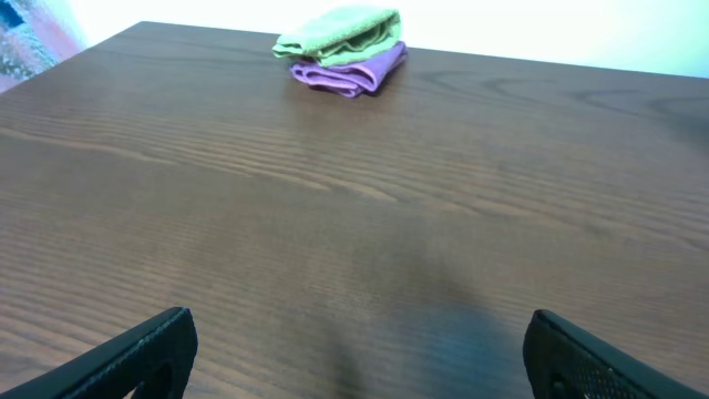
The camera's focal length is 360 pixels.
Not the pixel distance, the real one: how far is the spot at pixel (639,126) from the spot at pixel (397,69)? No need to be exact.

About 12 inches.

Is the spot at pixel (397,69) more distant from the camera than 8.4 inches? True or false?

True.

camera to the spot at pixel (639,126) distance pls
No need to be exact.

About 16 inches.

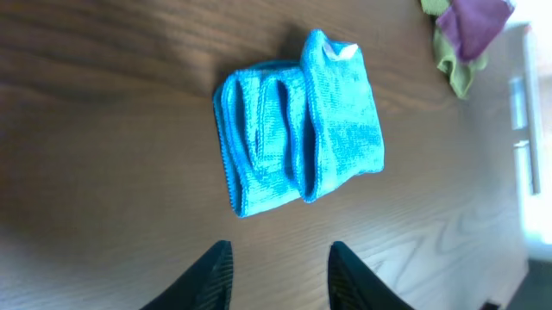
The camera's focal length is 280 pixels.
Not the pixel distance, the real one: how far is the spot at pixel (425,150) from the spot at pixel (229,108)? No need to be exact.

About 14 inches.

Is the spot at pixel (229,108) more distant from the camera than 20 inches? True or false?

False.

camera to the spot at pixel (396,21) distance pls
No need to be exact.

About 15 inches.

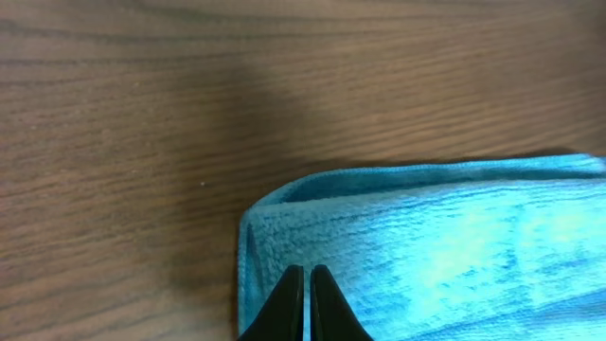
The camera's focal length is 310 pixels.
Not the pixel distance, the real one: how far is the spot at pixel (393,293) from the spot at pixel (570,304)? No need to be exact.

About 5 inches.

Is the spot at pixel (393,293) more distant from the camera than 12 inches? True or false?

False.

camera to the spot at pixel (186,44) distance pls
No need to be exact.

About 7 inches.

